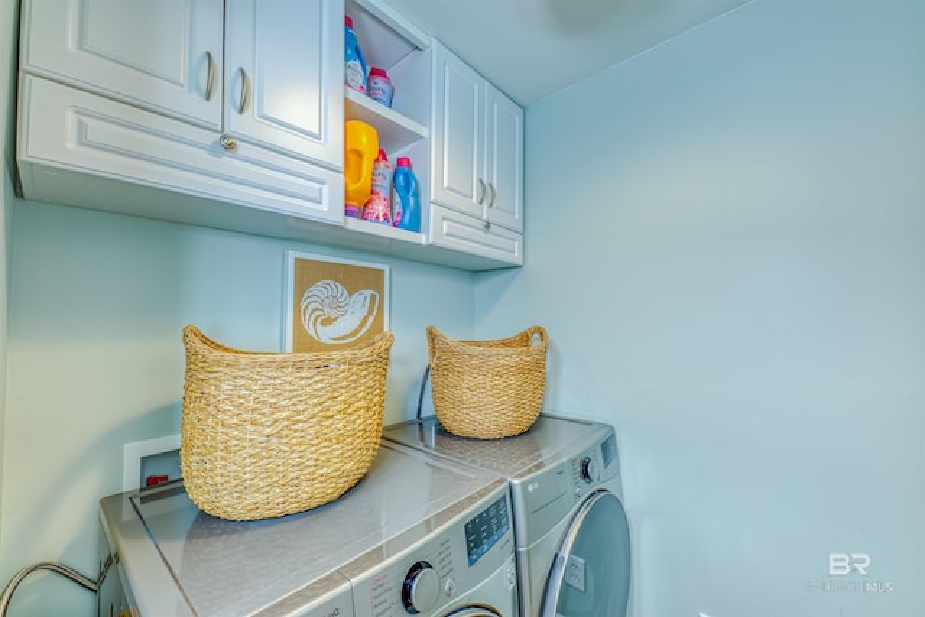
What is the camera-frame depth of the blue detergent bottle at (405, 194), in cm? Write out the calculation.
Edges: (406, 155), (405, 230)
Actual size across the view ≈ 25.2 cm
Size in the image = sqrt((406 - 405)^2 + (230 - 155)^2) = 75 px
Focal length ≈ 370 px
Depth = focal length * actual size / size in the image = 370 * 25.2 / 75 = 124.3 cm
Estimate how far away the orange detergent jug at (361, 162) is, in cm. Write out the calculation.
Edges: (358, 119), (356, 217)
Actual size across the view ≈ 28.6 cm
Size in the image = sqrt((358 - 356)^2 + (217 - 119)^2) = 98 px
Depth = focal length * actual size / size in the image = 370 * 28.6 / 98 = 108.0 cm
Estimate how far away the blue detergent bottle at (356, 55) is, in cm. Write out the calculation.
Edges: (352, 18), (354, 90)
Actual size across the view ≈ 21.8 cm
Size in the image = sqrt((354 - 352)^2 + (90 - 18)^2) = 72 px
Depth = focal length * actual size / size in the image = 370 * 21.8 / 72 = 112.0 cm
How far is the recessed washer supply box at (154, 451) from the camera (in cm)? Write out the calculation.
Edges: (122, 463), (179, 463)
Actual size across the view ≈ 14.3 cm
Size in the image = 179 - 122 = 57 px
Depth = focal length * actual size / size in the image = 370 * 14.3 / 57 = 92.8 cm
